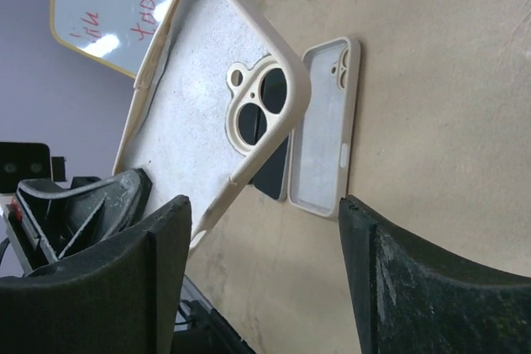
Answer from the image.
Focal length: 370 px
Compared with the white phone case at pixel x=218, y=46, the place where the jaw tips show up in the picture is lower.
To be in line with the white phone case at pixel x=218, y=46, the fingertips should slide 1.8cm left.
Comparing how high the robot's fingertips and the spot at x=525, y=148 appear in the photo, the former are lower.
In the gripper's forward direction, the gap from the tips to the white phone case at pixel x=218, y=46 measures 4.2cm.
